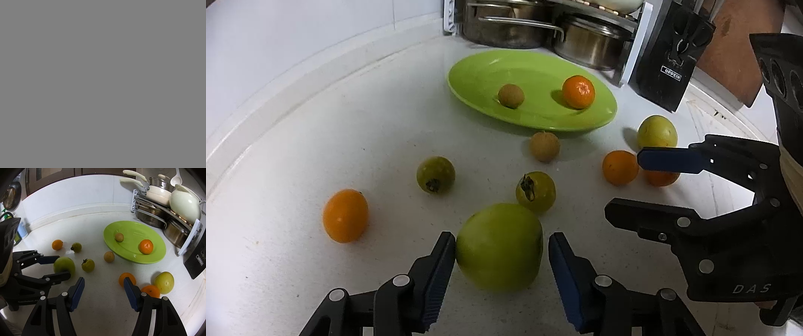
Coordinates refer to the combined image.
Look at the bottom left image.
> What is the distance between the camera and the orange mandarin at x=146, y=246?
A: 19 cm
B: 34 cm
A
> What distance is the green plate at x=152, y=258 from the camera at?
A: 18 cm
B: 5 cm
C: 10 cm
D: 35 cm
A
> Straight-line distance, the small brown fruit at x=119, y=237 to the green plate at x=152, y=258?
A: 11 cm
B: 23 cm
A
